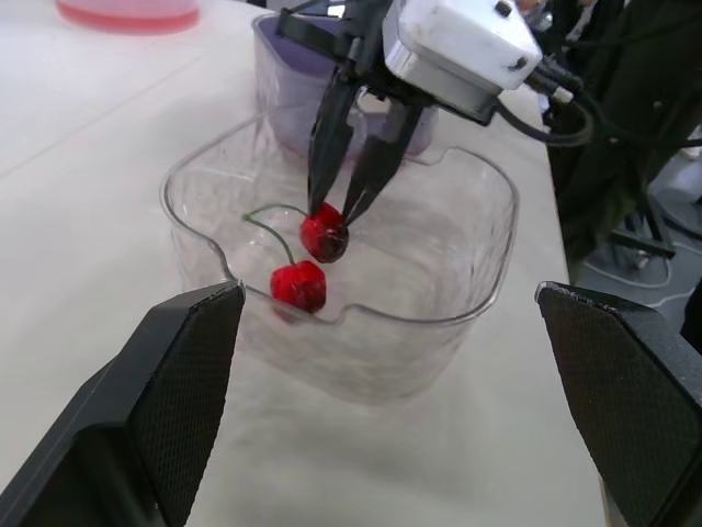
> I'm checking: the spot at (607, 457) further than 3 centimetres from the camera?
yes
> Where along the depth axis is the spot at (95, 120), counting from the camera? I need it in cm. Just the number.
36.4
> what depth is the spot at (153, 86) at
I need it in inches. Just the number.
16.7
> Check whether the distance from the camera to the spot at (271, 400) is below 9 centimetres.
no
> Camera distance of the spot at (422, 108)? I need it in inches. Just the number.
8.5
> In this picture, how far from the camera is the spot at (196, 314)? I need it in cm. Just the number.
7.6
